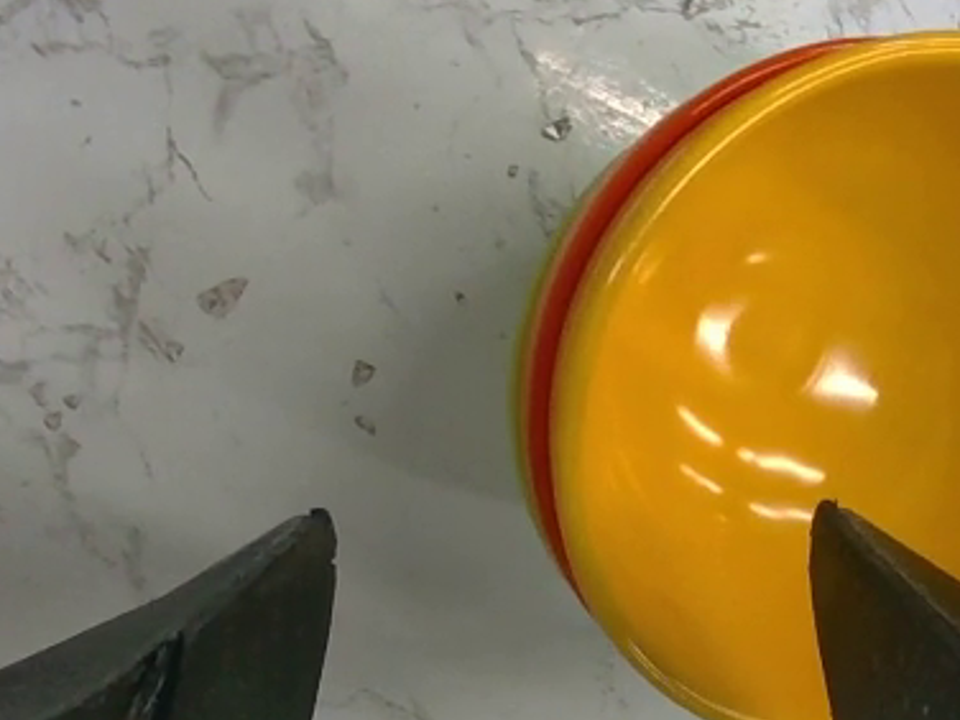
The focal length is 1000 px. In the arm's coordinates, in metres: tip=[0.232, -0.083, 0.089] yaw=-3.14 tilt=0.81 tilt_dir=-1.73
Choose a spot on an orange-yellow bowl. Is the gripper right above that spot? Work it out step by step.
Orange-yellow bowl: pixel (915, 292)
Spot straight below the gripper: (570, 534)
Gap right in the image ~ 0.069 m
Gap up in the image ~ 0.037 m
Image right, in the arm's axes = (cos(yaw), sin(yaw)) = (cos(-3.14), sin(-3.14)) = (-1.000, -0.002)
Image up, in the arm's axes = (-sin(yaw), cos(yaw)) = (0.002, -1.000)
Move = gap right * image right + gap up * image up = 0.069 * (-1.000, -0.002) + 0.037 * (0.002, -1.000) = (-0.069, -0.037) m
Target = tip + move = (0.232, -0.083) + (-0.069, -0.037) = (0.163, -0.120) m
Length of the move = sqrt((-0.069)**2 + (-0.037)**2) = 0.078 m
Lined up (within 0.02 m)? 0.078 >= 0.02, so no
